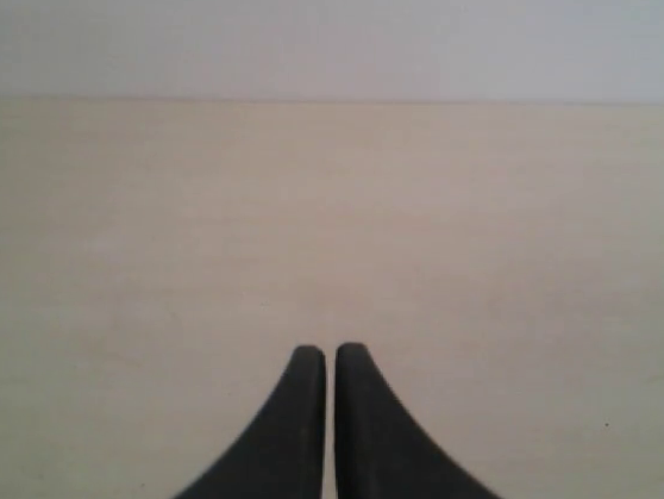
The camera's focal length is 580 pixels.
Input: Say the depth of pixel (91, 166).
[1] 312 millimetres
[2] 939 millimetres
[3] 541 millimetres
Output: [3] 541 millimetres
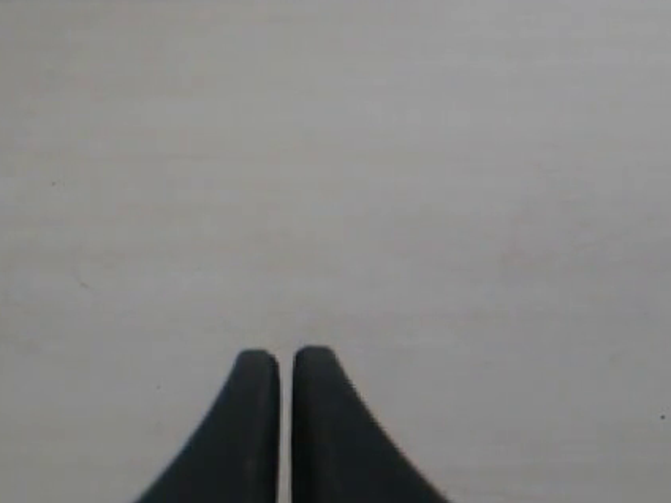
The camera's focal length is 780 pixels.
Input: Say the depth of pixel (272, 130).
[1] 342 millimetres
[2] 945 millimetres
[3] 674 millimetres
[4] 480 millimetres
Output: [4] 480 millimetres
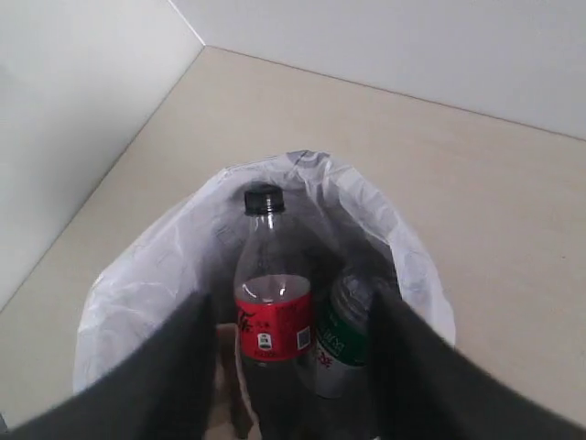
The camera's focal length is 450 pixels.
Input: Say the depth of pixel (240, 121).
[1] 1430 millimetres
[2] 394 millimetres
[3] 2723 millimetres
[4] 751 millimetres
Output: [4] 751 millimetres
